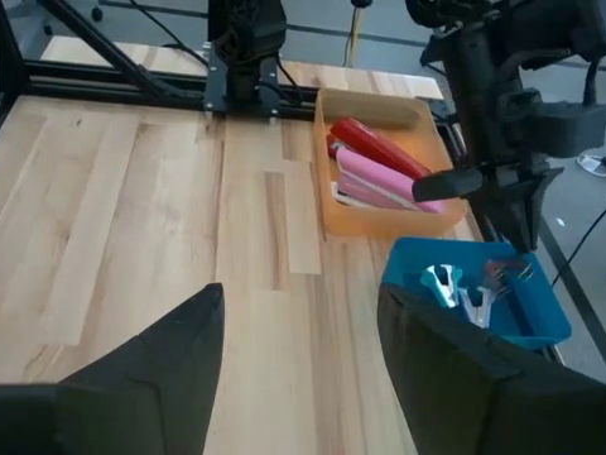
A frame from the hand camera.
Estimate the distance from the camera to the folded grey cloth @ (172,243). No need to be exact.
I can't answer that: there isn't a folded grey cloth in the photo.
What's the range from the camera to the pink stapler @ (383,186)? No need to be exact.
roughly 22 inches
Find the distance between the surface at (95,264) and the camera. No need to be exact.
roughly 19 inches
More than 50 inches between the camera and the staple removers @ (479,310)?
no
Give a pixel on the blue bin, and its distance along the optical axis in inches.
(524,324), 21 inches
